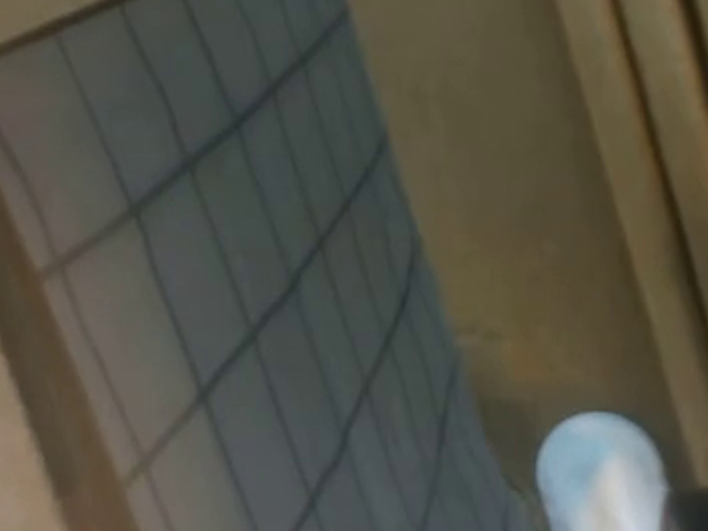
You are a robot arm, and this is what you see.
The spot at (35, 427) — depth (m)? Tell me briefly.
It's about 0.195 m away.
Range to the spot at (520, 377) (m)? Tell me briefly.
About 0.153 m.
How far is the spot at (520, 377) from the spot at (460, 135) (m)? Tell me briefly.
Around 0.032 m.
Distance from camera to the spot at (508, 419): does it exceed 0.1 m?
yes
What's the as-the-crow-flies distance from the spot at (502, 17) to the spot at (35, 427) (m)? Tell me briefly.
My estimate is 0.101 m.
